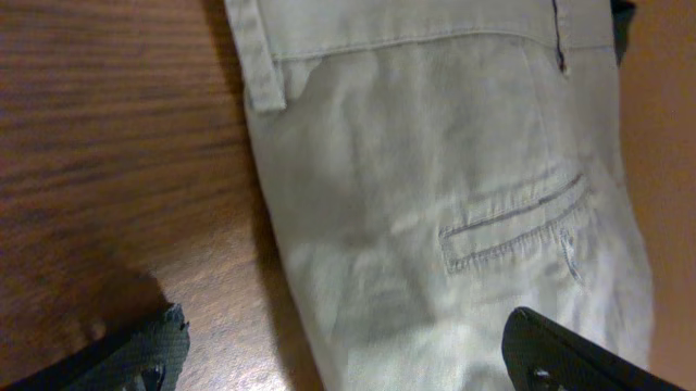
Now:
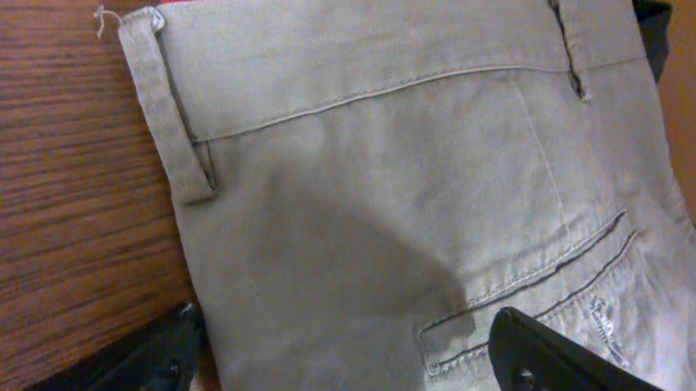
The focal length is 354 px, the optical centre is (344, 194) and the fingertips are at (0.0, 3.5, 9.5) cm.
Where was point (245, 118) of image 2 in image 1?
[315, 45]
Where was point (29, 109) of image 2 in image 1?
[132, 8]
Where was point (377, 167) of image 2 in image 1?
[418, 101]
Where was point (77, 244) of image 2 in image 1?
[170, 136]
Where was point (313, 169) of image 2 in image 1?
[368, 96]
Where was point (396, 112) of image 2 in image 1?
[434, 57]
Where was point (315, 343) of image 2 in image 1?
[366, 238]
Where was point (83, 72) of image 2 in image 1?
out of view
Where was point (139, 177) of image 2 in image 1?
[218, 87]
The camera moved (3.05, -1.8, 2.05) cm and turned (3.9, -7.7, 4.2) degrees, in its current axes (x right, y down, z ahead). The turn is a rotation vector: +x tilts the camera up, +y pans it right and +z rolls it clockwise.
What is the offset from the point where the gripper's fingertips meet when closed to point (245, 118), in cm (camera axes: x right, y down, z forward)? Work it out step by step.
In image 1: (315, 45)
Lens distortion: small
Without the rotation = (315, 45) rotated by (-3.9, 7.7, -4.2) degrees = (353, 74)
Parallax in x = 353 - 245 = 108 px
Pixels from centre = 353 - 344 = 9 px
Depth = (focal length * move right - pixels from centre * move ahead) / parallax = (354 * 3.05 - 9 * 2.05) / 108 = (1079.7 - 18.45) / 108 = 1061.25 / 108 = 9.8 cm
Right of the camera = (x - centre x) * depth / focal length = (245 - 344) * 9.8 / 354 = -2.7 cm
Down from the camera = (y - centre y) * depth / focal length = (118 - 194) * 9.8 / 354 = -2.1 cm
Offset = (right, down, depth) - fingertips = (-2.7, -2.1, 9.8) - (0.0, 3.5, 9.5) = (-2.7, -5.6, 0.3) cm
Would closing now pinch that exact spot? no
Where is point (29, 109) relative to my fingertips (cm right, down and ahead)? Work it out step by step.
In image 1: (132, 8)
Lens distortion: small
Without the rotation = (132, 8) rotated by (-3.9, 7.7, -4.2) degrees = (187, 62)
Parallax in x = 187 - 29 = 158 px
Pixels from centre = 187 - 344 = -157 px
Depth = (focal length * move right - pixels from centre * move ahead) / parallax = (354 * 3.05 - (-157) * 2.05) / 158 = (1079.7 - (-321.85)) / 158 = 1401.55 / 158 = 8.9 cm
Right of the camera = (x - centre x) * depth / focal length = (29 - 344) * 8.9 / 354 = -7.9 cm
Down from the camera = (y - centre y) * depth / focal length = (109 - 194) * 8.9 / 354 = -2.1 cm
Offset = (right, down, depth) - fingertips = (-7.9, -2.1, 8.9) - (0.0, 3.5, 9.5) = (-7.9, -5.6, -0.6) cm
Would closing now pinch that exact spot? no
